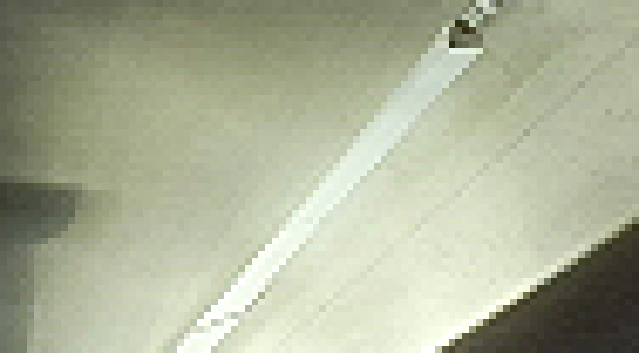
Comparing how far the point at (x=608, y=64) and the point at (x=513, y=240) are from the camera, the farther is the point at (x=513, y=240).
Between the point at (x=615, y=105) and the point at (x=438, y=186), the one lying at greater depth is the point at (x=438, y=186).
The distance from the camera to the point at (x=588, y=118) is 723 millimeters.
Measured from the camera, the point at (x=418, y=281) is 1012 millimeters away.
The depth of the point at (x=520, y=145) is 792 millimeters.
The direct distance between the point at (x=520, y=145) and the point at (x=513, y=240) works out to 149 millimeters.
